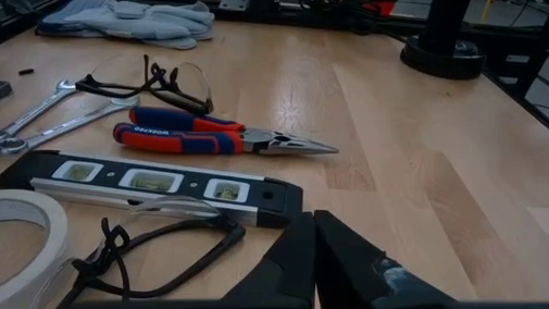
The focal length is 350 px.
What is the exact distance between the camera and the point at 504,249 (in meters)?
0.260

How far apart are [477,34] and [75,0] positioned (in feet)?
2.516

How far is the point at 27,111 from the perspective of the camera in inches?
14.26

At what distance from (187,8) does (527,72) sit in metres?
0.726

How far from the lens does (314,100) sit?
0.435 m

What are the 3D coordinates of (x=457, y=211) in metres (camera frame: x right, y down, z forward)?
(0.154, 0.048, 0.291)

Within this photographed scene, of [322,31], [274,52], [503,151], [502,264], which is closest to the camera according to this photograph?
[502,264]

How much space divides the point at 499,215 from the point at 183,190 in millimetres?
261

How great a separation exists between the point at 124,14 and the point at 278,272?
59.8 centimetres

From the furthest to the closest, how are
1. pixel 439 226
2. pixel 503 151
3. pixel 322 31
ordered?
pixel 322 31 > pixel 503 151 > pixel 439 226

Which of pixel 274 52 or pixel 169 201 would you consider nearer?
pixel 169 201

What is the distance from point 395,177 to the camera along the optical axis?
1.057ft

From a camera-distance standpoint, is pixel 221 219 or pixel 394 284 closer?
pixel 394 284

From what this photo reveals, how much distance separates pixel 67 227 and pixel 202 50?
0.369 metres

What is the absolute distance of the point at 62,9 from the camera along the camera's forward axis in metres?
0.596

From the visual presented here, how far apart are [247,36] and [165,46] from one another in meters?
0.143

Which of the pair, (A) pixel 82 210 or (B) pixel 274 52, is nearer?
(A) pixel 82 210

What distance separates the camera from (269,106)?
0.412 meters

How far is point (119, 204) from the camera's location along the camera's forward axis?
263 mm

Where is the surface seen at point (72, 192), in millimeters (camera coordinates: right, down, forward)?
(-152, 28, 264)

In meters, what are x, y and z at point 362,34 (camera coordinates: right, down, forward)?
(0.167, -0.227, 0.669)

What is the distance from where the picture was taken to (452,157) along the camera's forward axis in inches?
14.06

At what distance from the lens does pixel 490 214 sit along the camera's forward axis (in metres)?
0.290
